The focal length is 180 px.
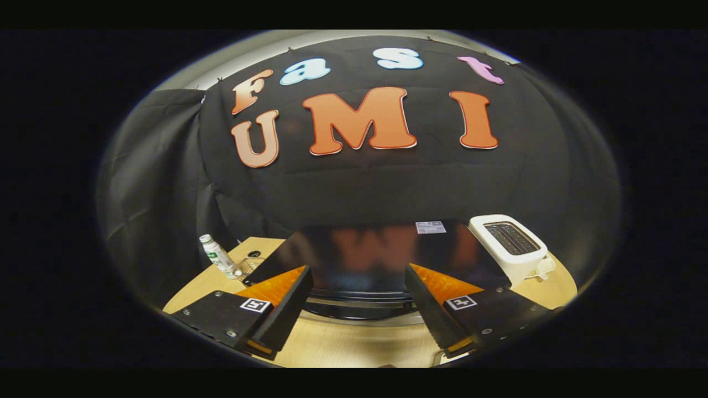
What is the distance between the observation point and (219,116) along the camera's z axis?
1.840 ft

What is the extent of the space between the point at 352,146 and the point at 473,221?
1.346 ft

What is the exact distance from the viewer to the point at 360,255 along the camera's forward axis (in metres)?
0.266

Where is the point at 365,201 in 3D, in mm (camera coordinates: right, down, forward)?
(21, -18, 586)

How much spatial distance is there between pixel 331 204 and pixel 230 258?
0.428 meters

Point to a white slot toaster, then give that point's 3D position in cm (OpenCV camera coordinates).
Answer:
[511, 246], at (31.0, 9.3, 26.0)

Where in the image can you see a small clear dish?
(249, 266)

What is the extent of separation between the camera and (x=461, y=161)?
469mm

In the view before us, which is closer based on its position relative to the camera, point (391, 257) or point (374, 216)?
point (391, 257)

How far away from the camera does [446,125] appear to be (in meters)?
0.441

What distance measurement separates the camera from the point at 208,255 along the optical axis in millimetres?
404

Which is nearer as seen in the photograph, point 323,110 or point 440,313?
point 440,313

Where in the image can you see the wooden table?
[343,345]

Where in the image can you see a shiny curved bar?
[359,310]

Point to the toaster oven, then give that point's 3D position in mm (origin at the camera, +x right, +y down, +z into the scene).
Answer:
[354,251], at (-7, 82, 278)

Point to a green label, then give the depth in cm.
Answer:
[217, 257], 42.0 cm

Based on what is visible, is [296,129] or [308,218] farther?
[308,218]

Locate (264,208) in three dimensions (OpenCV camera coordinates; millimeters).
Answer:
(-415, 12, 725)

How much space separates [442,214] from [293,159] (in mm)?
541

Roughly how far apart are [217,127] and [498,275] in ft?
3.594

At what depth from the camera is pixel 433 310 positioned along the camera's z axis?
82mm

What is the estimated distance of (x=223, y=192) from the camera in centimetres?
76.0

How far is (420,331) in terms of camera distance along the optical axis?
24.4 cm
